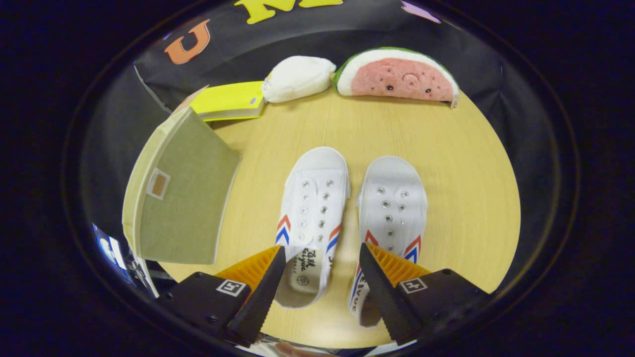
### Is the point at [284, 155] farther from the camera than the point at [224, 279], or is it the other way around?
The point at [284, 155]

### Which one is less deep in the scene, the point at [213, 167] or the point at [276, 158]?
The point at [213, 167]

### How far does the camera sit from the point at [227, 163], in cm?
Approx. 26.0 centimetres

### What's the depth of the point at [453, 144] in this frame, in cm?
Approx. 22.6 centimetres

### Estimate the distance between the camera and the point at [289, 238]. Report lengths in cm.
Approx. 16.7 centimetres

